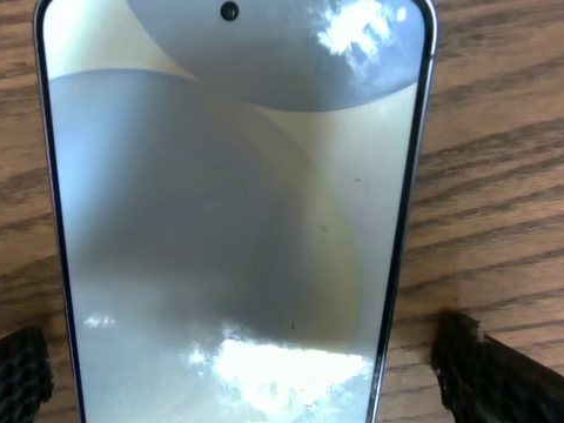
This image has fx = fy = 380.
To line the hand up with the phone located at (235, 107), how far left or right, and how far up or down?
Options: right 0.1 inches; down 2.3 inches | right 0.1 inches; up 2.3 inches
-> right 0.1 inches; up 2.3 inches
How far back from the lens is the phone?
Options: 1.4 inches | 2.9 inches | 12.1 inches | 6.0 inches
-> 2.9 inches
